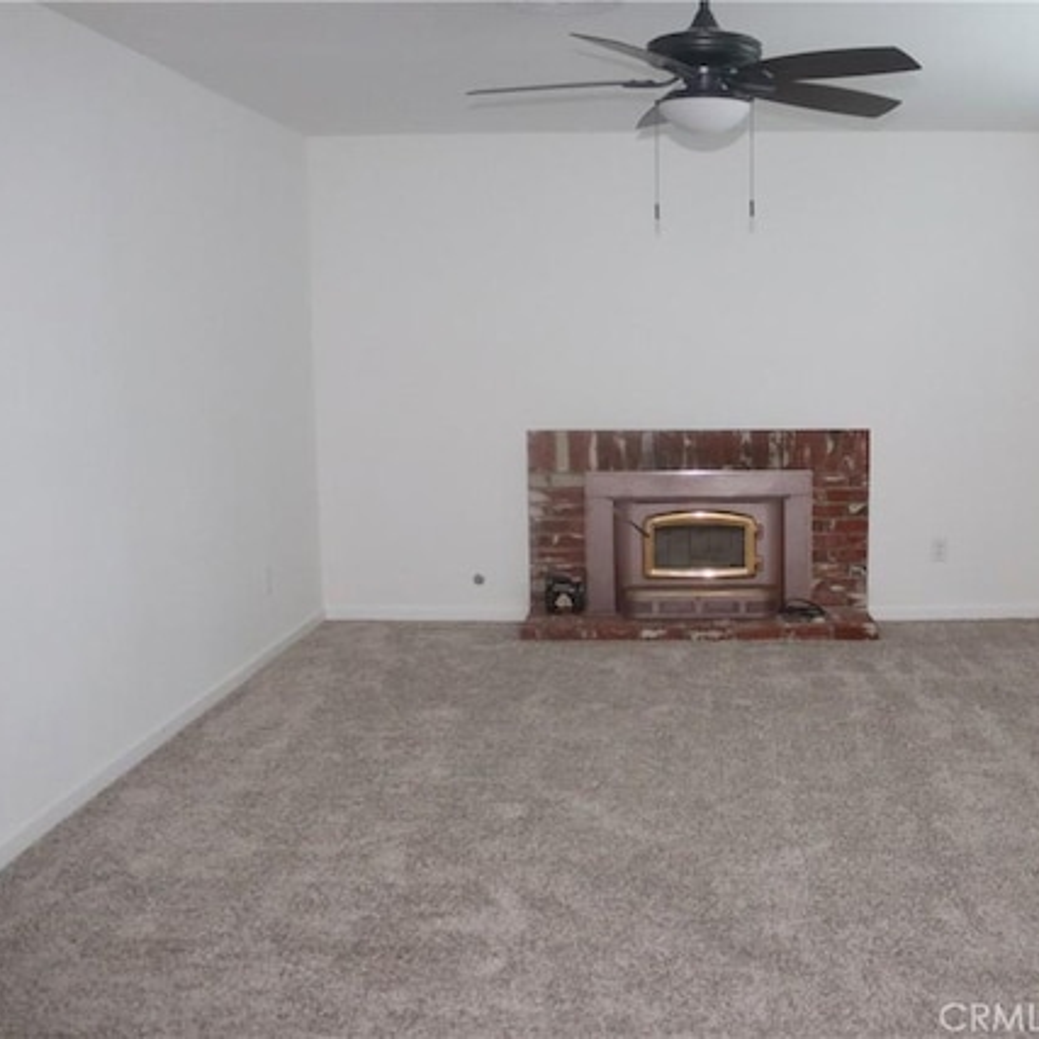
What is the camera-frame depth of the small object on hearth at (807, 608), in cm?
562.1
